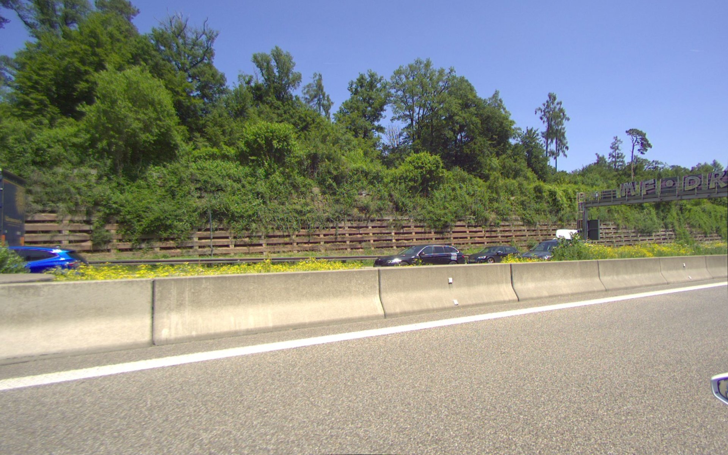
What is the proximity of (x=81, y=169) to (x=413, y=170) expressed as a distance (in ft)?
86.2

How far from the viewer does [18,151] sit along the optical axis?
22.3 metres

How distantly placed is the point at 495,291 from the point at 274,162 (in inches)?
1005

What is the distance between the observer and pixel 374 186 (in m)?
35.0

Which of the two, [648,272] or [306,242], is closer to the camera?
[648,272]

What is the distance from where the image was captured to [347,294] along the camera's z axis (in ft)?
20.7

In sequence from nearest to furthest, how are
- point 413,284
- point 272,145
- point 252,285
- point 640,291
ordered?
point 252,285 < point 413,284 < point 640,291 < point 272,145

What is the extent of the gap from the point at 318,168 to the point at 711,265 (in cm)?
2622

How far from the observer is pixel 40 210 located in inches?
552

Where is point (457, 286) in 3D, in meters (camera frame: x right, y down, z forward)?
(1.85, 1.10, 7.58)

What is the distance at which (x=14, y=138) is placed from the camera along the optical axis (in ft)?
73.0

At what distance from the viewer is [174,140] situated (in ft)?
88.1

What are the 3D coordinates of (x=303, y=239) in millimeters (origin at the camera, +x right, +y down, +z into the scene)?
(-5121, 708, 30375)

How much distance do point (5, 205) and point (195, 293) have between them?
13709 millimetres

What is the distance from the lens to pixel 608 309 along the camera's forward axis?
7.35m

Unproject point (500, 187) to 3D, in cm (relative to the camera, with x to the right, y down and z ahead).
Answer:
(1603, -489, 4472)

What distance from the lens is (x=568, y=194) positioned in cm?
5096

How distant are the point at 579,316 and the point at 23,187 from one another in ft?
59.7

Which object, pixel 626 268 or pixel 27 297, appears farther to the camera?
pixel 626 268

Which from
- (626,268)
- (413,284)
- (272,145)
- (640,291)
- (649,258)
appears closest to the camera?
(413,284)

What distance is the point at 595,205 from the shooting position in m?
53.8

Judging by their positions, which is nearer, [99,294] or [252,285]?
[99,294]

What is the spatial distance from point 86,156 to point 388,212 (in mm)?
23169
